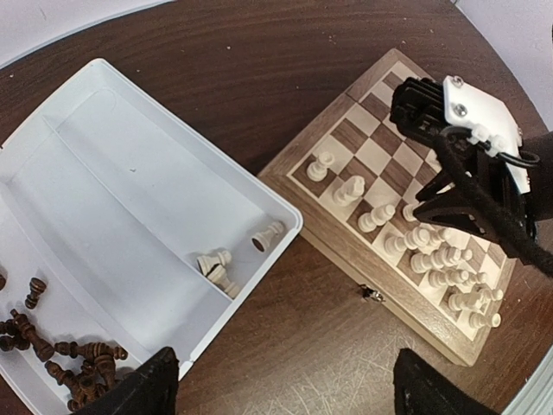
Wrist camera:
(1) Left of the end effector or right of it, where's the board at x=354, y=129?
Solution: right
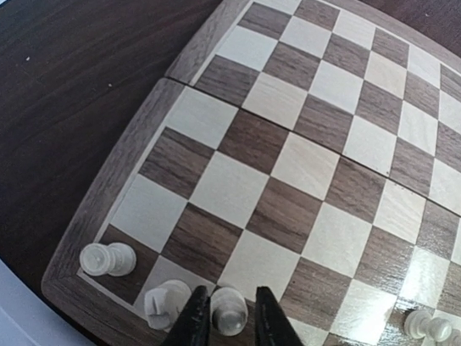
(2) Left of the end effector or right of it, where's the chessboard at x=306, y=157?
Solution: right
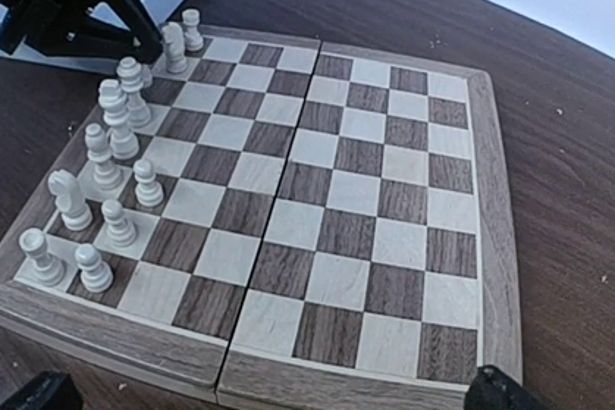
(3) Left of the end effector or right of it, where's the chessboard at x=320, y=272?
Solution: right
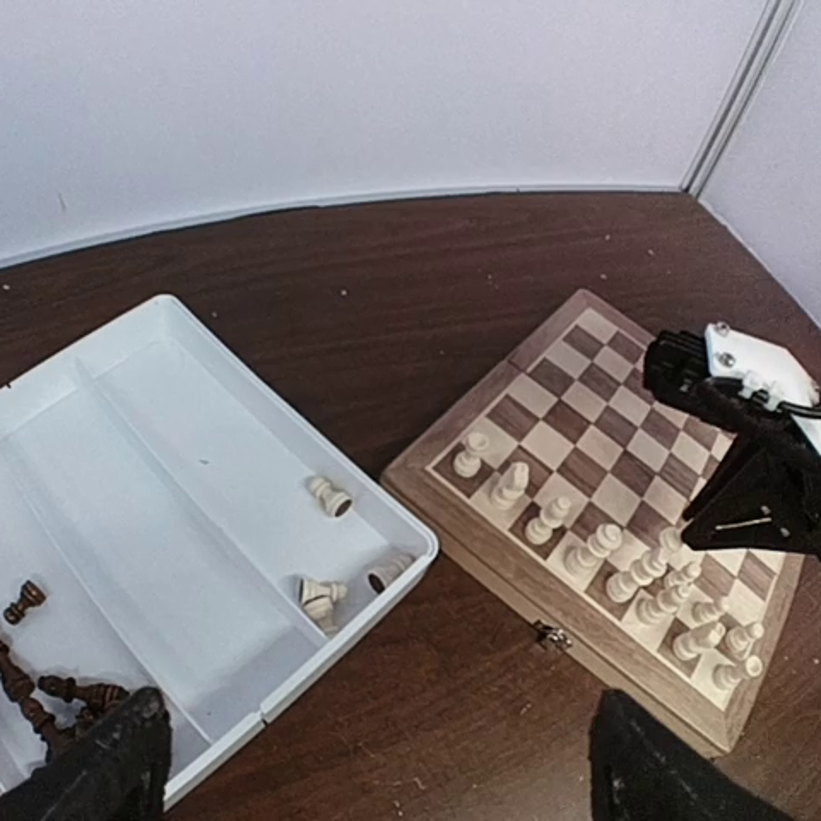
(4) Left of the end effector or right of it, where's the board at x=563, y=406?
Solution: right
